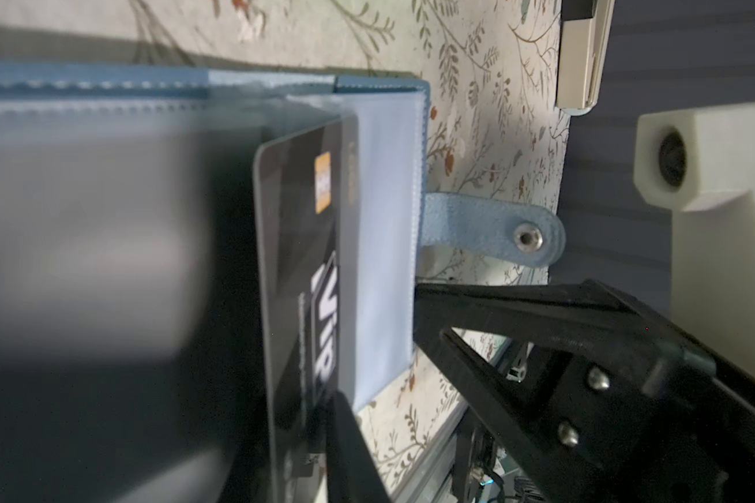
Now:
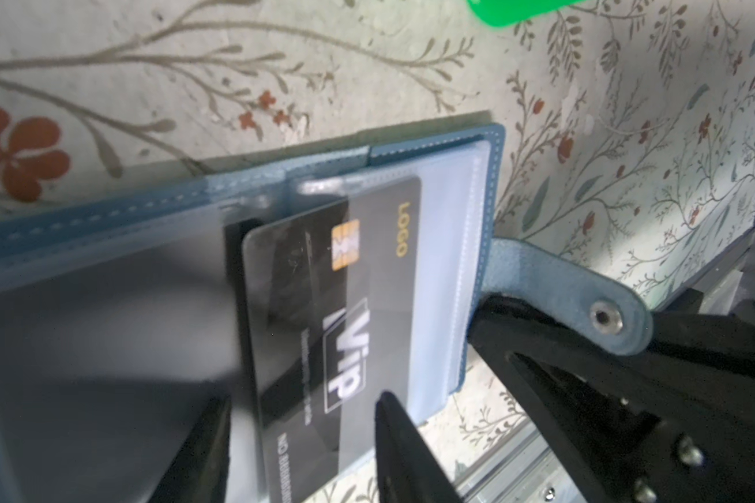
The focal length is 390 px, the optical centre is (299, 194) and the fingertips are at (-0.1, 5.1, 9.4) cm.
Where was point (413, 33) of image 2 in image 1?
out of view
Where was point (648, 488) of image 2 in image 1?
[570, 429]
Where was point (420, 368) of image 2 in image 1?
[366, 346]
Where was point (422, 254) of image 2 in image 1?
[369, 203]
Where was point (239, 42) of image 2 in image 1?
out of view
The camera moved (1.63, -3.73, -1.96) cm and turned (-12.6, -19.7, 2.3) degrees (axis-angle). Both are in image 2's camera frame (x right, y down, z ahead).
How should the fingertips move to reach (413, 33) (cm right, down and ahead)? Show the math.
Same point in image 1: out of view, so can't triangulate
Depth ~ 10.4 cm
Right of the camera ~ 3.0 cm
Down from the camera ~ -4.0 cm
Offset = (right, down, depth) - fingertips = (3.0, -4.0, 10.4) - (-0.1, 5.1, 9.4) = (3.1, -9.1, 1.0) cm
Would the fingertips close on that exact spot? no
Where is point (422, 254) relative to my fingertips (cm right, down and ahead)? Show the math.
Same point in image 1: (369, 203)
Lens distortion: small
With the camera's turn undone = (369, 203) rotated by (12.6, 19.7, -2.3) degrees = (526, 104)
Parallax in y = 104 - 254 = -150 px
Pixels from centre = 104 - 194 = -90 px
Depth = (focal length * move down - pixels from centre * move ahead) / parallax = (390 * (-3.73) - (-90) * (-1.96)) / (-150) = (-1454.7 - 176.4) / (-150) = -1631.1 / (-150) = 10.9 cm
Right of the camera = (x - centre x) * depth / focal length = (422 - 299) * 10.9 / 390 = 3.4 cm
Down from the camera = (y - centre y) * depth / focal length = (254 - 194) * 10.9 / 390 = 1.7 cm
Offset = (right, down, depth) - fingertips = (3.4, 1.7, 10.9) - (-0.1, 5.1, 9.4) = (3.5, -3.4, 1.5) cm
Would the fingertips close on that exact spot? no
